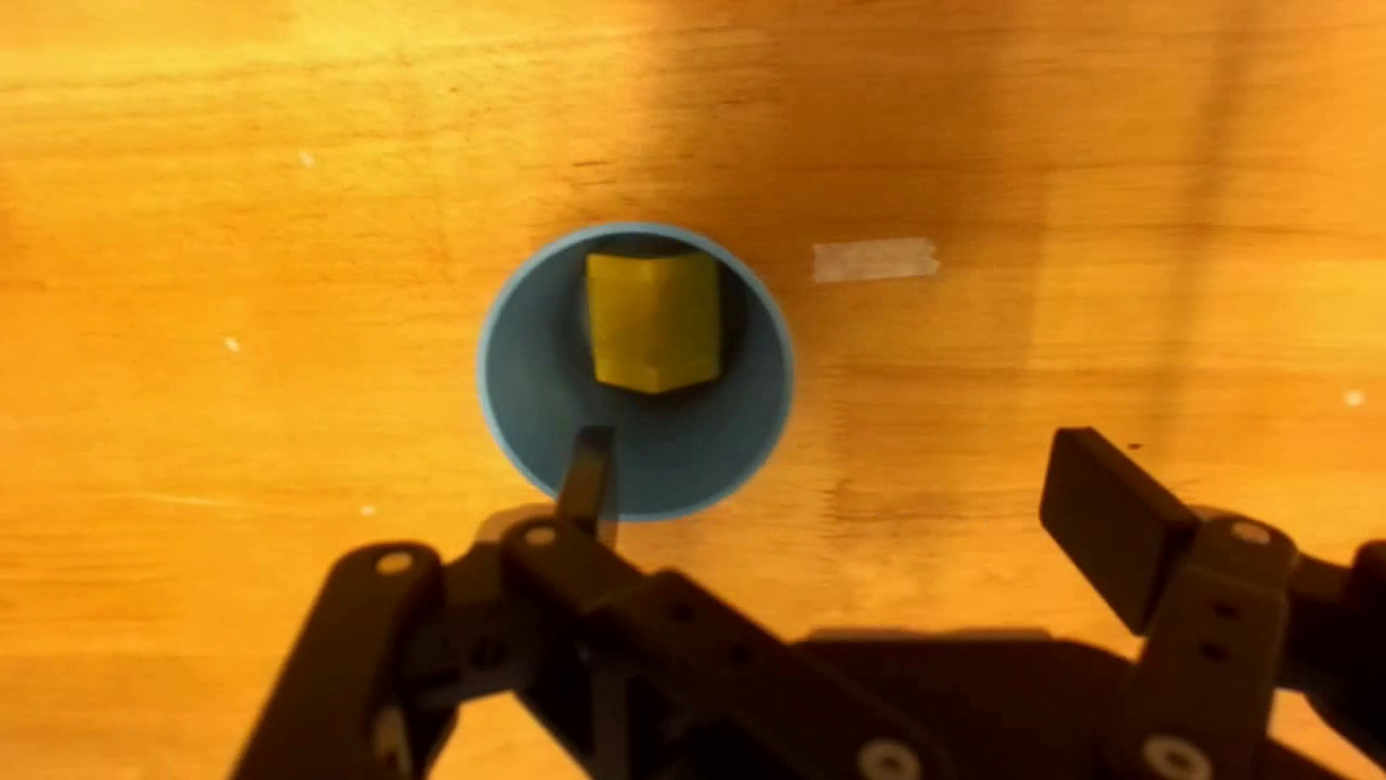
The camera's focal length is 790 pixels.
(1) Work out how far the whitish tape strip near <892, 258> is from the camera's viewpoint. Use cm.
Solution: 27.1 cm.
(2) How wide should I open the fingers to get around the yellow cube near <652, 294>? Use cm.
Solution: 4.1 cm.
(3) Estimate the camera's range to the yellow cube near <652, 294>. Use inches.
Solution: 9.5 in.
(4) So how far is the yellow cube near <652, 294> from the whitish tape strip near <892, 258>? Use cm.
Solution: 8.7 cm.
